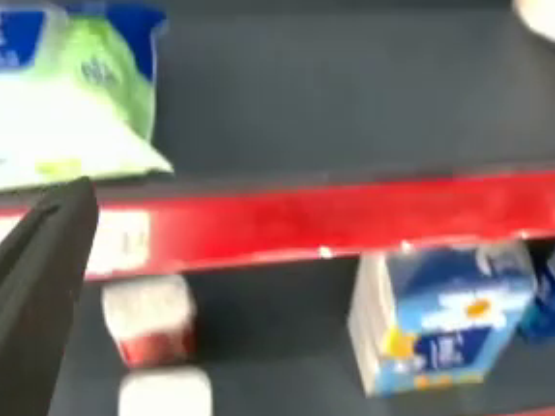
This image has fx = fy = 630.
From the lens, the blue-and-white carton near (441, 316) is about 56.4 cm away.
The estimated depth of the dark grey metal shelf near (318, 86) from the camera is 40.7 cm.
The camera sees point (385, 378) at a depth of 65.5 cm.
The camera is separated from point (186, 86) by 40.4 cm.
Of the pair point (426, 378) and point (37, 372), the one farther out is point (426, 378).
From the lens, point (39, 18) is about 31.7 cm away.
Point (153, 415) appears at a camera distance of 60.6 cm.
